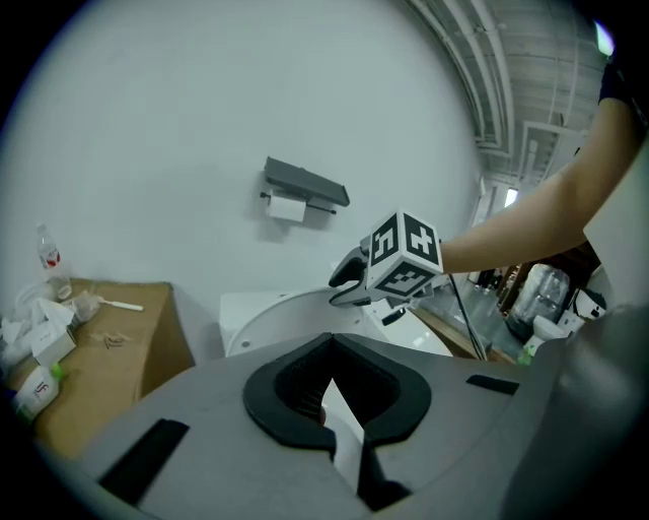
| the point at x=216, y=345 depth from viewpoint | 54.1 cm |
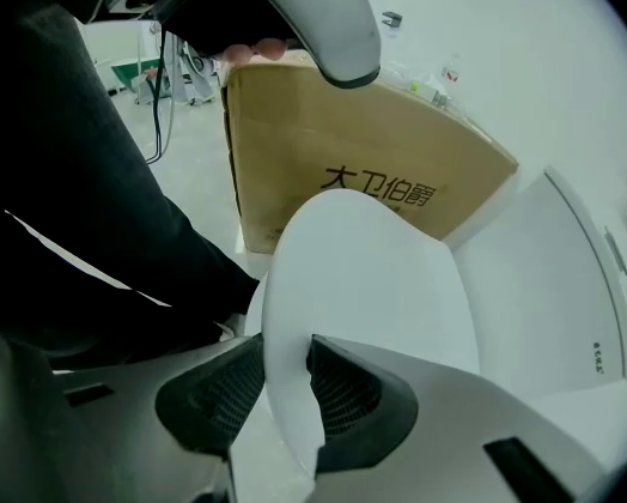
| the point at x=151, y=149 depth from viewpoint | 89.8 cm |
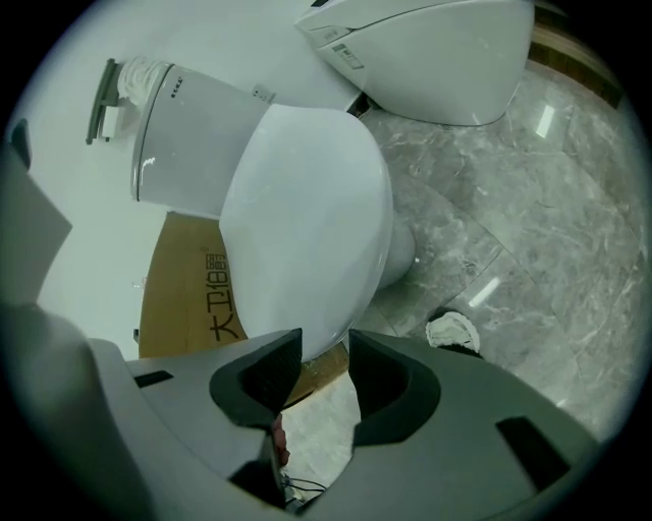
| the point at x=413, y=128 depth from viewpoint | 44.1 cm |
